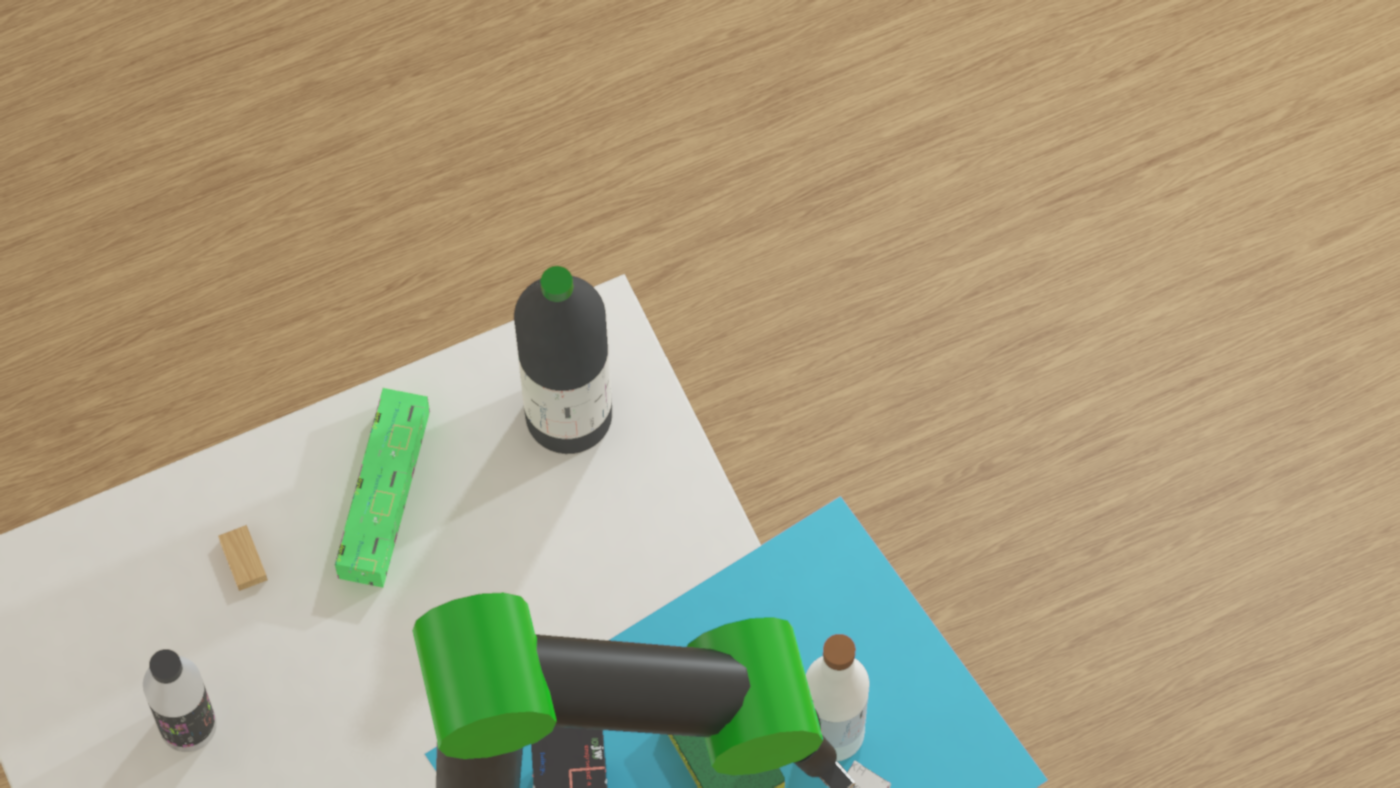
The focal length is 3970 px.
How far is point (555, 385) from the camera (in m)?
3.803
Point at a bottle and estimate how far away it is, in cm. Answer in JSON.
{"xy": [840, 694], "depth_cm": 367.7}
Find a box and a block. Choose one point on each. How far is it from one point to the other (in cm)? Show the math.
Box: at (382, 487), depth ≈ 390.0 cm
Block: at (242, 557), depth ≈ 389.7 cm
Difference across the image ≈ 15.4 cm
Depth difference = 390.0 - 389.7 = 0.3 cm
Distance = sqrt(difference across the image^2 + depth difference^2) = sqrt(15.4^2 + 0.3^2) = 15.4 cm
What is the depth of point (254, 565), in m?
3.893
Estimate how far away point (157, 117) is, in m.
4.863
